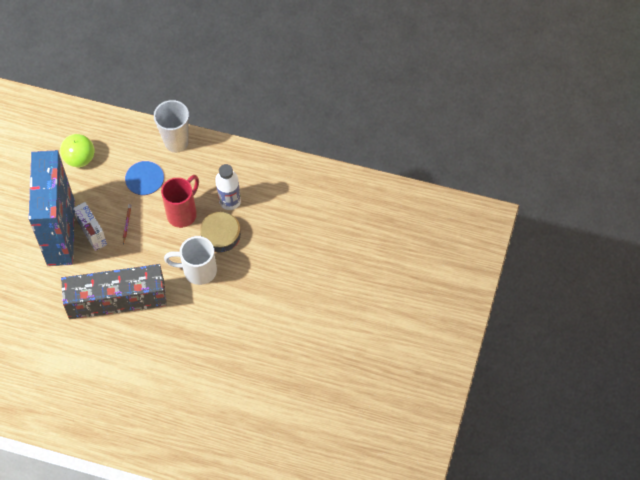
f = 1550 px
- What is the range offset of the spot at pixel column 502, row 144 behind the mug at column 180, row 200? Answer in feet.
- 2.5 ft
- Could you check if the box at column 90, row 226 is closer to the camera than 17 ft?
- Yep
- Is the spot at pixel column 597, row 458 more in the foreground than the spot at pixel column 114, row 279?
- Nope
- What's the depth of the spot at pixel column 186, row 152 in this frame? Answer in feet.
- 11.2 ft
- Estimate the camera's range to the spot at pixel column 472, row 469. Answer in feet.
- 12.2 ft
- Tell me the distance from the camera to the spot at pixel column 146, row 273. Answer in feet.
- 10.5 ft
- what's the real distance the mug at column 180, row 200 to the spot at pixel column 186, row 152
Answer in feet.
- 0.4 ft
